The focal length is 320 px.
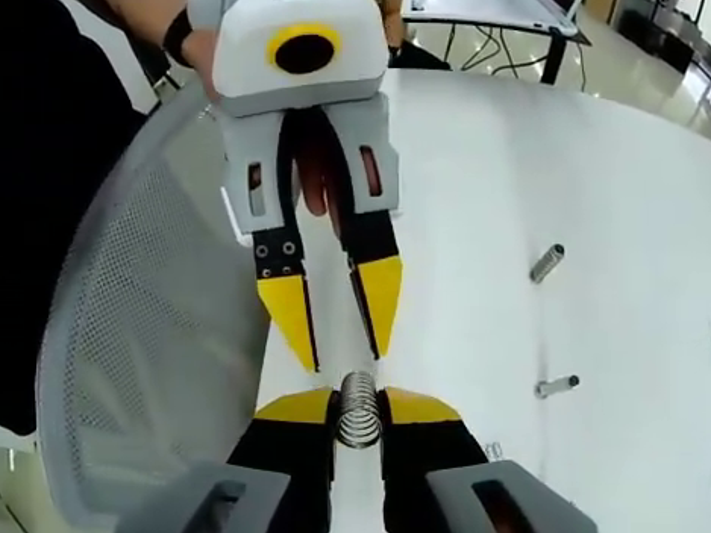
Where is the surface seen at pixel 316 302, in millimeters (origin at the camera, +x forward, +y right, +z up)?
(304, -37, -34)

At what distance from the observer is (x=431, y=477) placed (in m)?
0.06

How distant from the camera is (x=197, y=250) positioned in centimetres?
31.0

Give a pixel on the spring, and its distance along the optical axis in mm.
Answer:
(358,412), 107 mm

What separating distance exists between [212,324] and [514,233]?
0.35 metres

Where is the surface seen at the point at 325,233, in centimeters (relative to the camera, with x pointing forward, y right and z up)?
(33.7, -3.2, 3.4)

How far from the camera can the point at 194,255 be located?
0.31 metres

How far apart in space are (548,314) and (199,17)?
0.35 metres

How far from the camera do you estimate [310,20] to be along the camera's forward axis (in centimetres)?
8.5

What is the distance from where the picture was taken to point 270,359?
11.10 inches

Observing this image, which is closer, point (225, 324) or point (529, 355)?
point (529, 355)

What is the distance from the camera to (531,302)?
0.921 feet

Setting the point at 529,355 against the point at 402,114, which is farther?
the point at 402,114

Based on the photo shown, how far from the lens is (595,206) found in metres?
0.32

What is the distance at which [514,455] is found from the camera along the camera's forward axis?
0.721 ft

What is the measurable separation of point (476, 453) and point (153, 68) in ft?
9.37

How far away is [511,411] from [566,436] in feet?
0.22

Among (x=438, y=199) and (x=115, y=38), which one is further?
(x=115, y=38)
